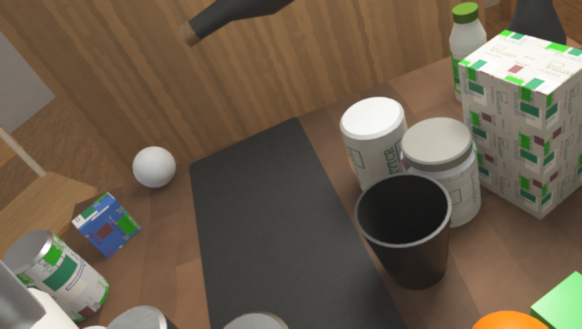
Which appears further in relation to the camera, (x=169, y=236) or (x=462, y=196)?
(x=169, y=236)

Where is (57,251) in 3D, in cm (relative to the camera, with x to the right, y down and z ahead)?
(-27.9, 10.4, 53.3)

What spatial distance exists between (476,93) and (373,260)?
21.0cm

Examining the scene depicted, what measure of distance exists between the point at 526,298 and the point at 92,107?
2.714 feet

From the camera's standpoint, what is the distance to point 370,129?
494mm

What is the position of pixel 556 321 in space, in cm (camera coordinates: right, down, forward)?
(21.5, 12.7, 36.1)

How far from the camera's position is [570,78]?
1.219 ft

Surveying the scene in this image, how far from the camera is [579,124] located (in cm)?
41.7

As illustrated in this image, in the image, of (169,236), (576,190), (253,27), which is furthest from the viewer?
(253,27)

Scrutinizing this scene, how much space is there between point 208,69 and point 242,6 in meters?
0.358

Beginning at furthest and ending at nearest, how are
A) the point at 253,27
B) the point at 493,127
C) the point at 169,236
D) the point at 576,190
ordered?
the point at 253,27, the point at 169,236, the point at 576,190, the point at 493,127

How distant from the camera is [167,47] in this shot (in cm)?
85.5

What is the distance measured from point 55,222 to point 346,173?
1.366 meters

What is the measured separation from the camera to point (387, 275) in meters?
0.485

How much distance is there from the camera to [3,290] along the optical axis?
0.391m

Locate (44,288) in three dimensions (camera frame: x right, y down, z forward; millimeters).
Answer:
(-292, 147, 531)

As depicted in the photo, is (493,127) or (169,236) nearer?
(493,127)

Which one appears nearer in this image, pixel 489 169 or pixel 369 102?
pixel 489 169

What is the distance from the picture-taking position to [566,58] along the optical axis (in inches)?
15.23

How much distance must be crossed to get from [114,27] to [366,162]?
562 mm

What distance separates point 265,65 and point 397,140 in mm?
482

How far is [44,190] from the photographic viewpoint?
1791 millimetres

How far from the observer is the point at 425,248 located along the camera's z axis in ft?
1.297
